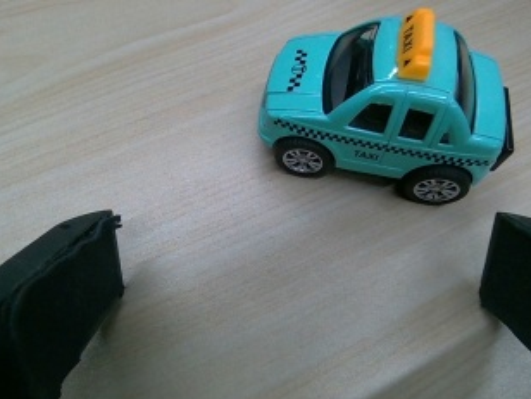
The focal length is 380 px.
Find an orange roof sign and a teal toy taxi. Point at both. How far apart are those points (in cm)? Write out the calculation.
Orange roof sign: at (416, 40), depth ≈ 8.5 cm
Teal toy taxi: at (385, 99), depth ≈ 8.7 cm
Difference across the image ≈ 1.5 cm
Depth difference = 8.7 - 8.5 = 0.2 cm
Total distance = √(difference across the image² + depth difference²) = √(1.5² + 0.2²) = 1.5 cm
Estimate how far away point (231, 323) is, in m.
0.10
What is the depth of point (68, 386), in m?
0.09
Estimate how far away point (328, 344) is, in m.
0.09
